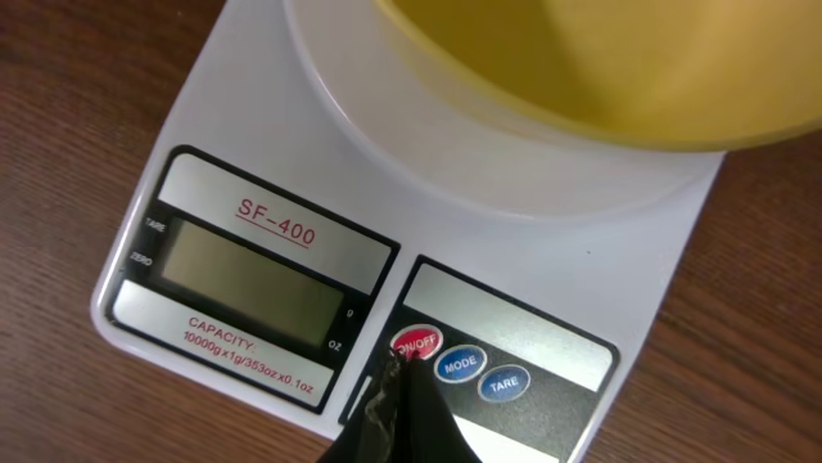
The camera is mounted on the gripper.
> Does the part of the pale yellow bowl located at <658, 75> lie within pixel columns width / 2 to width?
Yes
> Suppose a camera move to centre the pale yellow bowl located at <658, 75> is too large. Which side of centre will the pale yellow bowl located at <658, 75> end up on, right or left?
Left
